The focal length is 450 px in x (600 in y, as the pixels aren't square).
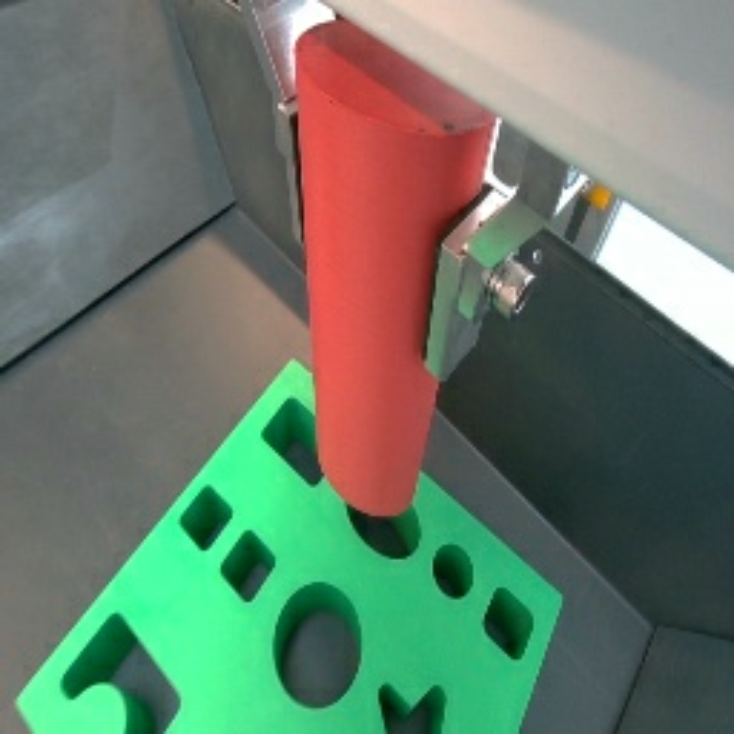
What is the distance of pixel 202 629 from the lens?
0.866 feet

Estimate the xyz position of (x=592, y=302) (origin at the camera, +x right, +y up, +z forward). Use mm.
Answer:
(150, 31, 286)

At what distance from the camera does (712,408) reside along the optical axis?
0.848 ft

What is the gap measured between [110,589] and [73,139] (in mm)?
331

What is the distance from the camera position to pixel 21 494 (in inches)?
13.69

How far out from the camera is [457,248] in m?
0.118

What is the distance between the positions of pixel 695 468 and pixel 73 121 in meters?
0.553

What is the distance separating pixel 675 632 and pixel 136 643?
370 mm

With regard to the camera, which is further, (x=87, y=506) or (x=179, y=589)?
(x=87, y=506)

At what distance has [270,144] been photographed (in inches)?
16.97

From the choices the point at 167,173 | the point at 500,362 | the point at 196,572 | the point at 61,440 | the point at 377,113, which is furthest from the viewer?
the point at 167,173

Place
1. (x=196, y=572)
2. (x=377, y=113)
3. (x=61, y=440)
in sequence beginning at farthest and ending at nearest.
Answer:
(x=61, y=440) > (x=196, y=572) > (x=377, y=113)

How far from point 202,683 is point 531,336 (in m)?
0.271

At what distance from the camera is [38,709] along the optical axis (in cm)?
24.2

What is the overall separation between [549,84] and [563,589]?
0.333m

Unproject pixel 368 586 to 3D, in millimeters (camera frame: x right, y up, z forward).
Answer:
(6, -103, 280)

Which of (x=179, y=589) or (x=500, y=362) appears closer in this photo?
(x=179, y=589)

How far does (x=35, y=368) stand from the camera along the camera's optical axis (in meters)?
0.400

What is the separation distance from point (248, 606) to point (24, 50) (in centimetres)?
42.7

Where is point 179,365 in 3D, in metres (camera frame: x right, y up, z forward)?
(-0.164, 0.001, 0.408)

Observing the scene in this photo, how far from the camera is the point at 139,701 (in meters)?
0.275

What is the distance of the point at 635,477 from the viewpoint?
0.301 m

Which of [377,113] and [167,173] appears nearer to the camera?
[377,113]
